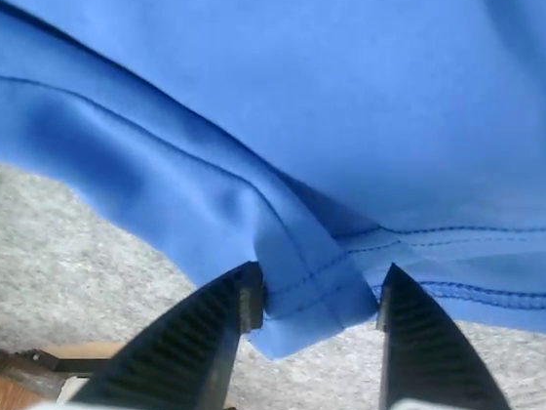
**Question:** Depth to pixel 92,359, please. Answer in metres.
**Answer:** roughly 0.22 m

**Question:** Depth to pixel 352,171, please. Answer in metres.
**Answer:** roughly 0.11 m

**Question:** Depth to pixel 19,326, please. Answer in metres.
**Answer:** roughly 0.20 m

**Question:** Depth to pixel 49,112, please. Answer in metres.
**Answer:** roughly 0.11 m

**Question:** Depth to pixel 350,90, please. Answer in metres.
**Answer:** roughly 0.09 m

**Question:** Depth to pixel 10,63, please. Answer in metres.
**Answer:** roughly 0.11 m

